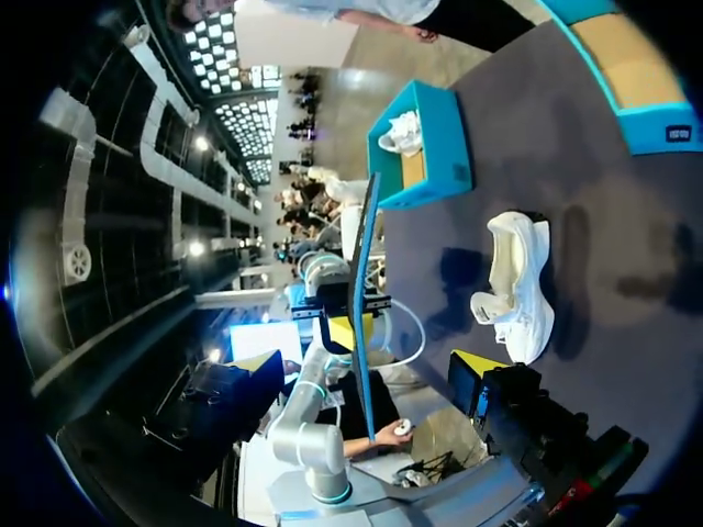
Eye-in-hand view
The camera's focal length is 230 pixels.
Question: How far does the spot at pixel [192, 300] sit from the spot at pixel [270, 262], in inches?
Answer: 114.9 in

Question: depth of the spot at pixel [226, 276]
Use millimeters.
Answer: 6771 mm or so.

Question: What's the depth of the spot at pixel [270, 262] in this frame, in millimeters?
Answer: About 7245 mm.

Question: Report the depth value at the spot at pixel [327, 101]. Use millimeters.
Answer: 5373 mm.

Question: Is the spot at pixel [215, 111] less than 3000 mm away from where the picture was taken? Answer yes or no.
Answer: No.

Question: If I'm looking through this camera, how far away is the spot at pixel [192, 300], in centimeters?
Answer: That's 527.7 cm.

